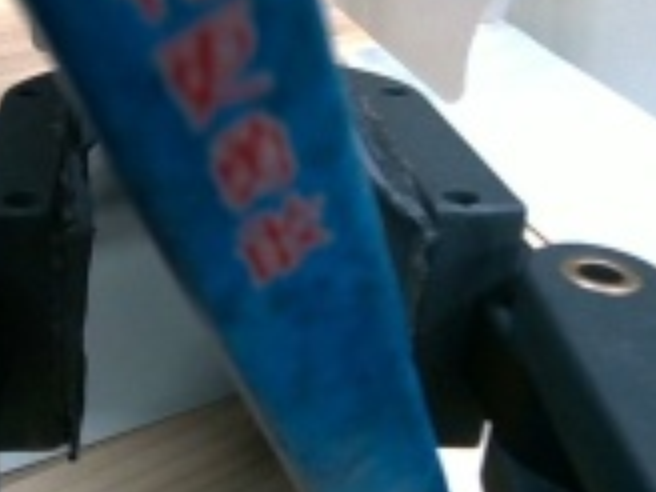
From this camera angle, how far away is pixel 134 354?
0.222 m

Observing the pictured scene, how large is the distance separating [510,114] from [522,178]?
0.039 meters

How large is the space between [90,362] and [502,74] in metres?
0.210

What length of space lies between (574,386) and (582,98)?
295mm

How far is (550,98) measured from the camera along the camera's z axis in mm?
347

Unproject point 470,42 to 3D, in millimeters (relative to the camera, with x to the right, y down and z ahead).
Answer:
(45, -67, 294)

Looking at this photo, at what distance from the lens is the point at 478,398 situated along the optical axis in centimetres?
9.3

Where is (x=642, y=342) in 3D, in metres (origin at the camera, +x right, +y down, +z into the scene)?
(0.024, 0.007, 0.076)

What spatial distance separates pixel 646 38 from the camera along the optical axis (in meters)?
0.336

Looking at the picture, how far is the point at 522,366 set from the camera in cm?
8.3

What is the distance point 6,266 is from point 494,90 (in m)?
0.288

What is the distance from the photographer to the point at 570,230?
0.288 metres

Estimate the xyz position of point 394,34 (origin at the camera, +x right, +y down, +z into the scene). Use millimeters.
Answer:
(23, -78, 322)

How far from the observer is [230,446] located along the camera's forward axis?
0.209 metres

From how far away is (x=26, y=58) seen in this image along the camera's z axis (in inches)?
12.54

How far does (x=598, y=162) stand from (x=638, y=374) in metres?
0.259

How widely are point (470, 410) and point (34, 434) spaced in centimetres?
4.5

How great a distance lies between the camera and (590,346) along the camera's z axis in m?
0.074
